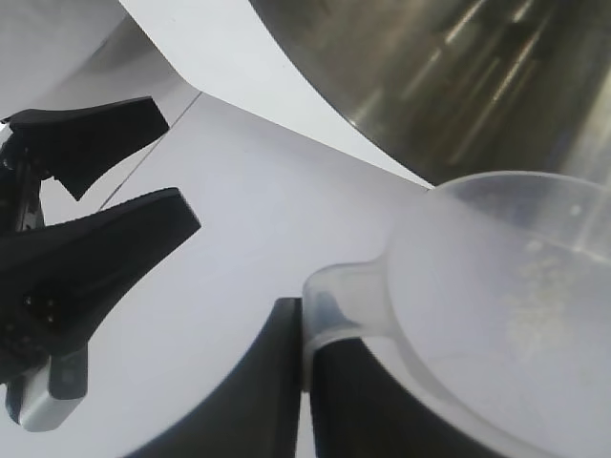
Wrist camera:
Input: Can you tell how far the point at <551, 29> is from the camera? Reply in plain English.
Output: 0.226 m from the camera.
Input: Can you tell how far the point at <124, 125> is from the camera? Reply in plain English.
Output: 0.301 m from the camera.
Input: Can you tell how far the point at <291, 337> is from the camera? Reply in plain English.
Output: 0.098 m from the camera.
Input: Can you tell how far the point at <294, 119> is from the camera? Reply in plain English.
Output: 0.548 m from the camera.
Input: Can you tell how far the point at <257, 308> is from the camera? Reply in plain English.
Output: 0.596 m from the camera.
